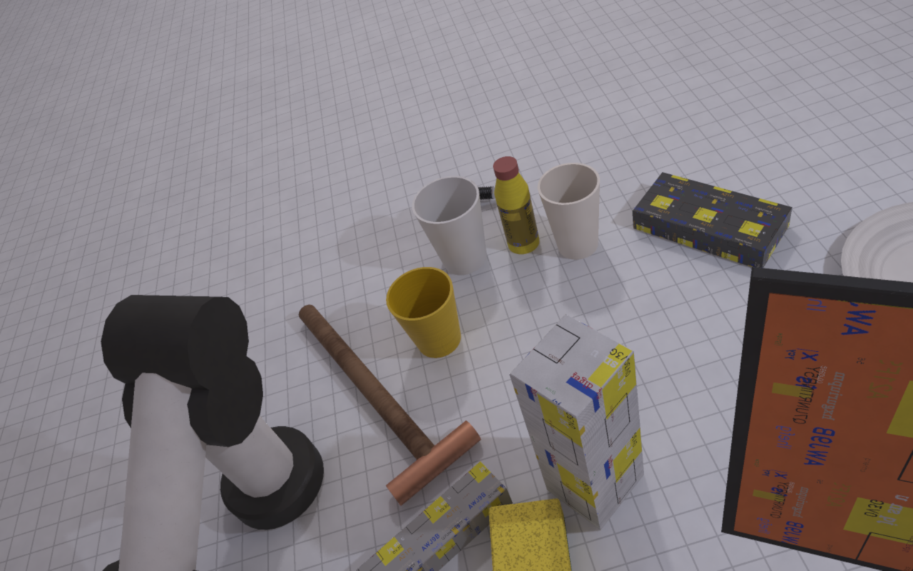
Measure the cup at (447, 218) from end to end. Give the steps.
Physical size ≈ 12.7 cm
Endpoints: (442, 177), (454, 273)
Size in the image = sqrt((454 - 442)^2 + (273 - 177)^2) = 97 px
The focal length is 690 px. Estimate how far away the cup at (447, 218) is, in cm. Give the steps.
Depth = focal length * physical size / size in the image = 690 * 12.7 / 97 = 90.3 cm
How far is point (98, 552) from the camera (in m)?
0.787
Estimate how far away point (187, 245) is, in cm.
112.1
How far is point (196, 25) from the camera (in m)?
1.686
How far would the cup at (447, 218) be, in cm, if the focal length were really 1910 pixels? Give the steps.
Depth = focal length * physical size / size in the image = 1910 * 12.7 / 97 = 250.1 cm
